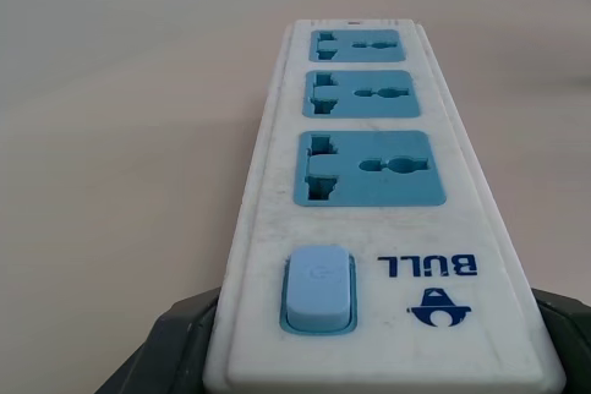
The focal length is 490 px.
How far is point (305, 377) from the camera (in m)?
0.071
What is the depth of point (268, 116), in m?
0.138
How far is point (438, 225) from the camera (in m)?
0.096
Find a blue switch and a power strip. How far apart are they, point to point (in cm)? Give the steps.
Blue switch: at (318, 302), depth ≈ 7.9 cm
Power strip: at (382, 339), depth ≈ 7.6 cm
Offset across the image ≈ 1.2 cm
Depth offset = 7.9 - 7.6 = 0.3 cm
Distance = sqrt(offset across the image^2 + depth offset^2) = sqrt(1.2^2 + 0.3^2) = 1.2 cm
